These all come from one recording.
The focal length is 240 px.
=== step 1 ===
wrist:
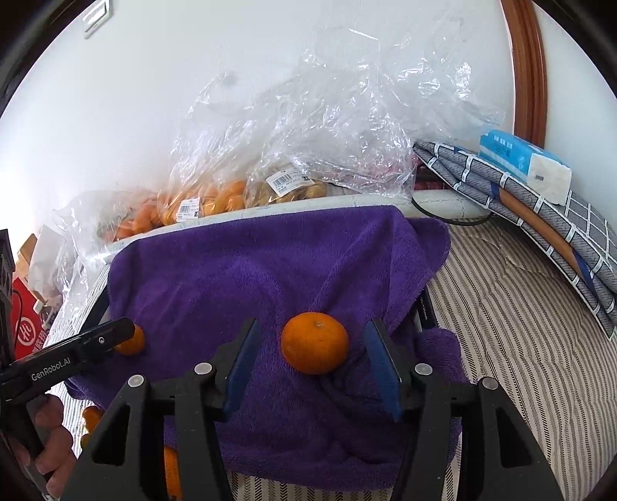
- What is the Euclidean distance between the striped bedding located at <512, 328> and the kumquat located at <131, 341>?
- Just about 12.5 inches.
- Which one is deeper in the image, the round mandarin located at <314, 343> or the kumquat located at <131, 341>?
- Looks like the kumquat.
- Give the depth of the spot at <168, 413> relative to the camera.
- 2.4 inches or so.
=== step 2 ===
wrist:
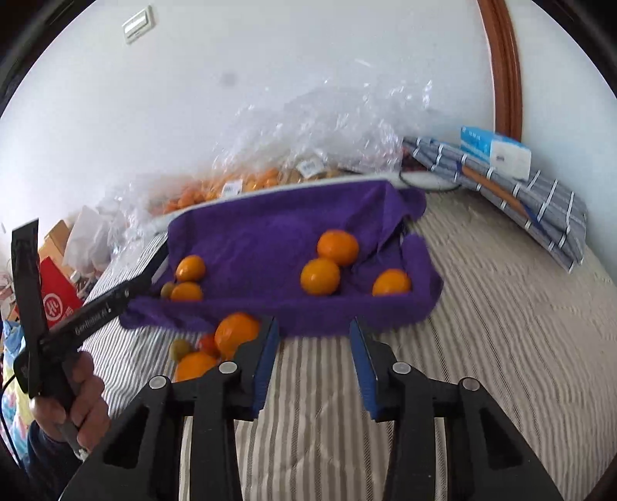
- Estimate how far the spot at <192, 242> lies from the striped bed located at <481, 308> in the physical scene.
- 15.3 inches or so.
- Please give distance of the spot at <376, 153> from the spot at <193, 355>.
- I get 13.7 inches.
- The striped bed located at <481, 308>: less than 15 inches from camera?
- Yes
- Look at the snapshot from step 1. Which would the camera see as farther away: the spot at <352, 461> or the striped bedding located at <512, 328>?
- the striped bedding located at <512, 328>
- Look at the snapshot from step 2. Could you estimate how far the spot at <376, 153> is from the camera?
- The depth is 12.9 inches.
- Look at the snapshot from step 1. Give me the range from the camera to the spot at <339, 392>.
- It's 4.9 inches away.
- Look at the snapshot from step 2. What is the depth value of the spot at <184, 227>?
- Approximately 13.4 inches.
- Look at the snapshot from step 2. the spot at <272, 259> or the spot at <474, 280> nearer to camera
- The spot at <474, 280> is closer to the camera.
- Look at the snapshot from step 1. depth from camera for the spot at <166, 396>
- It's 2.4 inches away.
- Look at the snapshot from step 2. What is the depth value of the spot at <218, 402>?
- The depth is 2.3 inches.
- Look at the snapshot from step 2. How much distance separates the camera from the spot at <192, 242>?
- 13.4 inches or so.
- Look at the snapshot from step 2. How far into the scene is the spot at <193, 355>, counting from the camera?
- Close to 6.3 inches.
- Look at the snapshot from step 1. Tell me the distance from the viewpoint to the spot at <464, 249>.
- Close to 8.0 inches.
